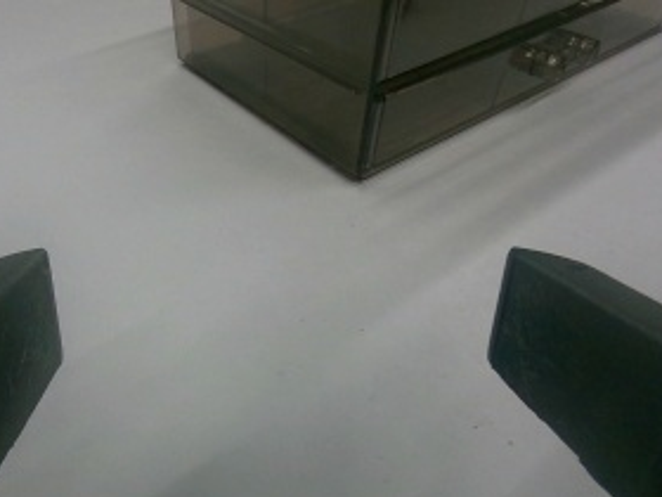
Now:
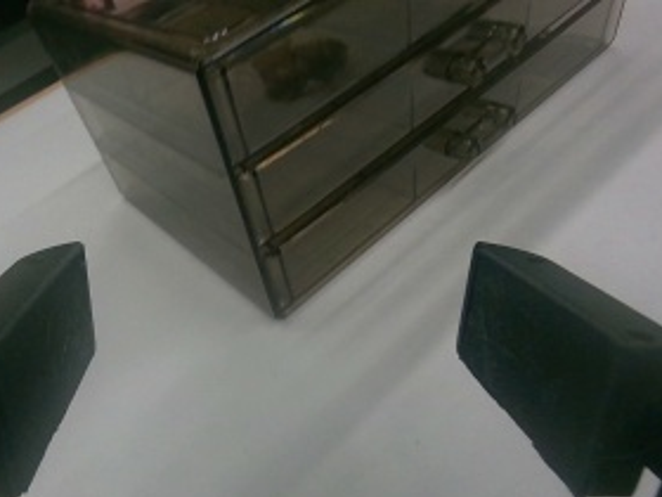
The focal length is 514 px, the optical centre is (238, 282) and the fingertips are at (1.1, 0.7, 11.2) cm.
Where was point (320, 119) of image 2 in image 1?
out of view
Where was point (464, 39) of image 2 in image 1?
out of view
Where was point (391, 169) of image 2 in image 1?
[488, 61]
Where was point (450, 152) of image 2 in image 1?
[534, 69]
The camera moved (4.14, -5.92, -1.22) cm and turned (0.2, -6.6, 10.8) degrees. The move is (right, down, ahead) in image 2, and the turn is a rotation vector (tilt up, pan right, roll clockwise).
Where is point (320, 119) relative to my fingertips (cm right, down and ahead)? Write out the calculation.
In image 1: out of view, so can't triangulate
Depth by eye ~ 16.1 cm
Right of the camera = (x - centre x) * depth / focal length = (320 - 238) * 16.1 / 514 = 2.6 cm
Down from the camera = (y - centre y) * depth / focal length = (119 - 282) * 16.1 / 514 = -5.1 cm
From the fingertips = (right, down, depth) - fingertips = (2.6, -5.1, 16.1) - (1.1, 0.7, 11.2) = (1.5, -5.8, 4.9) cm
Would closing now pinch that exact spot? no
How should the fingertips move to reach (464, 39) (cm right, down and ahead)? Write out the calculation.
In image 1: out of view, so can't triangulate
Depth by eye ~ 18.7 cm
Right of the camera ~ 8.3 cm
Down from the camera ~ -9.0 cm
From the fingertips = (right, down, depth) - fingertips = (8.3, -9.0, 18.7) - (1.1, 0.7, 11.2) = (7.2, -9.7, 7.5) cm
Would closing now pinch that exact spot? no
